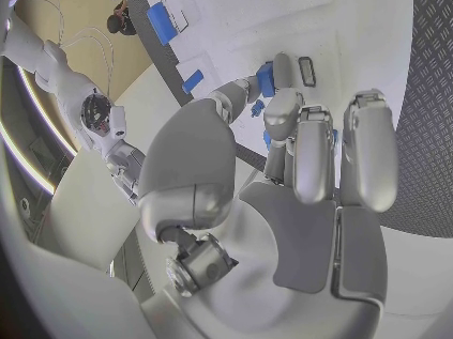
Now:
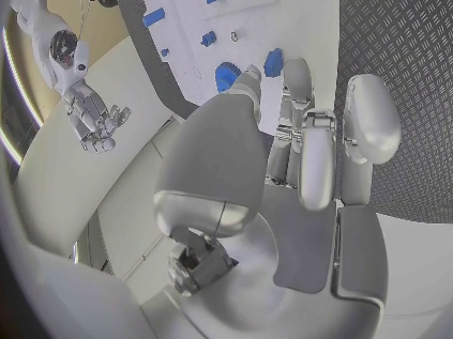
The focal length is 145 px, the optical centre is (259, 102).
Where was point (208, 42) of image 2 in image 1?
[257, 113]
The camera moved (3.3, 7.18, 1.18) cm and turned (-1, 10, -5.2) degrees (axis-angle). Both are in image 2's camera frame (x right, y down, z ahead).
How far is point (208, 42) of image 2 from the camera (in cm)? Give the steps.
Match in image 1: (257, 113)
Lens distortion: too large to triangulate
Depth ≈ 18.2 cm
